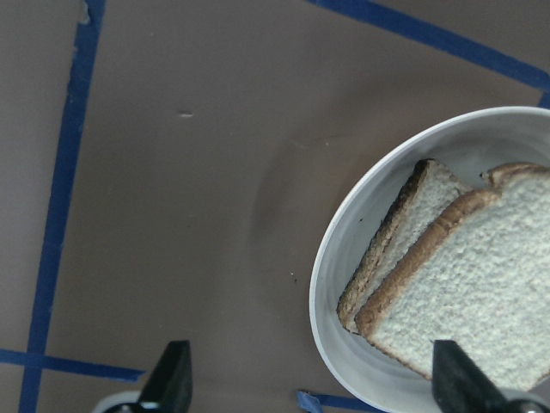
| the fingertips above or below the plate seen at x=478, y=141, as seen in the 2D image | Below |
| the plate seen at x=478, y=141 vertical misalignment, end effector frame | Up 87mm |
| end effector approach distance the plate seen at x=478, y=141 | 69mm |
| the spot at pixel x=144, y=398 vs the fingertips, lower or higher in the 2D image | Lower |
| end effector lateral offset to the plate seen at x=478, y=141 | Right 97mm |
